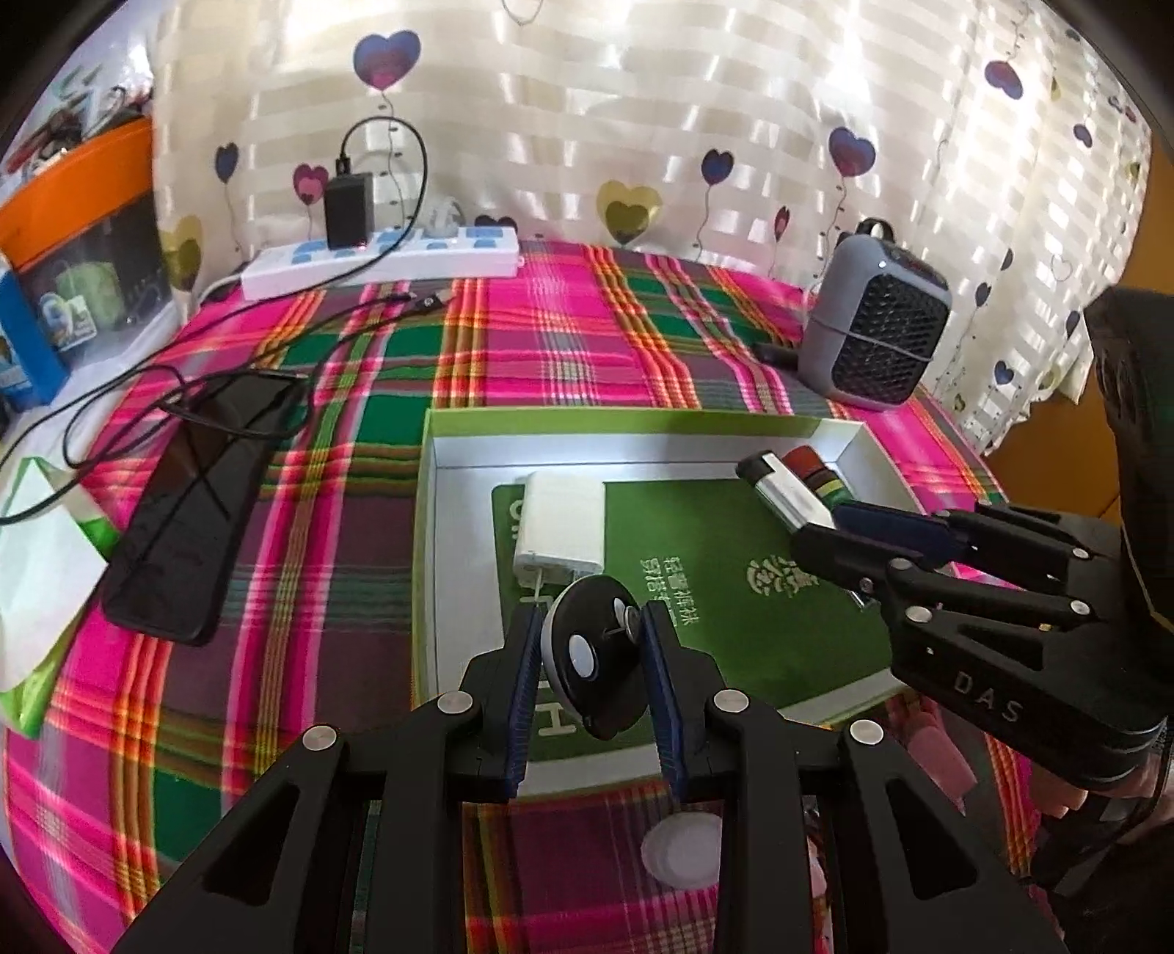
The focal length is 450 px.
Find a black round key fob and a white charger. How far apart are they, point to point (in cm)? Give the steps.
Black round key fob: at (596, 657), depth ~ 10.4 cm
White charger: at (562, 533), depth ~ 16.4 cm
Offset in the image plane ~ 2.8 cm
Depth offset = 16.4 - 10.4 = 6.0 cm
Total distance = sqrt(offset in the image plane**2 + depth offset**2) = sqrt(2.8**2 + 6.0**2) = 6.6 cm
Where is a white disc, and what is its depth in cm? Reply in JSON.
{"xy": [683, 850], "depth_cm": 10.2}
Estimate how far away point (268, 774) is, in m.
0.050
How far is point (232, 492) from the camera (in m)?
0.161
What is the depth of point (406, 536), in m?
0.175
